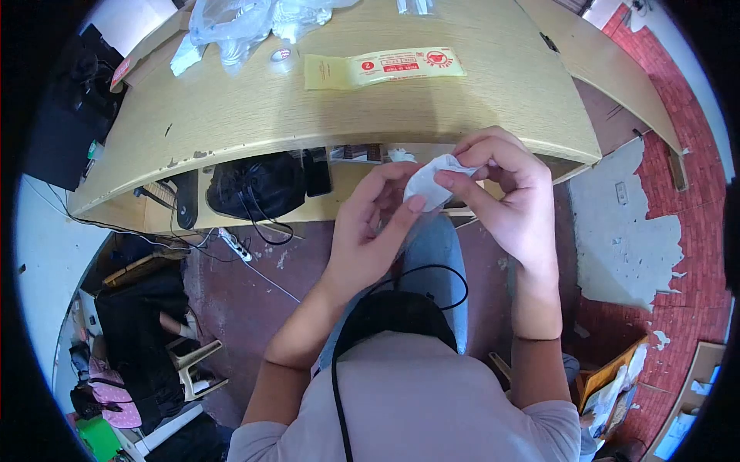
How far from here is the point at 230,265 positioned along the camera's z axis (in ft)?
3.908

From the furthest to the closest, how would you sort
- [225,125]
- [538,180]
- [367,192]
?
[225,125], [367,192], [538,180]

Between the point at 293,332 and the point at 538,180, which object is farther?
the point at 293,332

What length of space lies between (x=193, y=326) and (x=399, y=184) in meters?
1.649

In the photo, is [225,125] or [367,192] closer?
[367,192]

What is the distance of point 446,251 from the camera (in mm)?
574

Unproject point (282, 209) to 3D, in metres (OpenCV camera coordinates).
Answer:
(-0.288, -0.082, 0.656)

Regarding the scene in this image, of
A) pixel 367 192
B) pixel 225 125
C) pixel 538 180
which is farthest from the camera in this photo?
pixel 225 125

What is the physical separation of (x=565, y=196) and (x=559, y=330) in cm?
152.8

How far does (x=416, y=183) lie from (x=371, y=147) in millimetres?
484

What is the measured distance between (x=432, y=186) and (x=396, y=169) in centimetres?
3.5

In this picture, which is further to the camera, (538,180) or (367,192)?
(367,192)

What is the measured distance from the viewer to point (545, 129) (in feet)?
0.763

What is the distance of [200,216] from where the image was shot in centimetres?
82.2

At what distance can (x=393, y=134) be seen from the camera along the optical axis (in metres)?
0.235

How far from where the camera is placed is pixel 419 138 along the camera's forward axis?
236 mm

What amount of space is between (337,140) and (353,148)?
16.44 inches

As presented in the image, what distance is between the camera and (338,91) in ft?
0.752

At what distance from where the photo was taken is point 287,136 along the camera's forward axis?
0.229 meters

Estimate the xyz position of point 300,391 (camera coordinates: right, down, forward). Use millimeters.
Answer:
(-109, 209, 257)

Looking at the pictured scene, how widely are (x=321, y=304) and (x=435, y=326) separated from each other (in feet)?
0.843

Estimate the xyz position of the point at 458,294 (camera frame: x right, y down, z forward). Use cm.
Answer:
(18.2, 13.3, 51.9)

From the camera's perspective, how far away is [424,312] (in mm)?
419
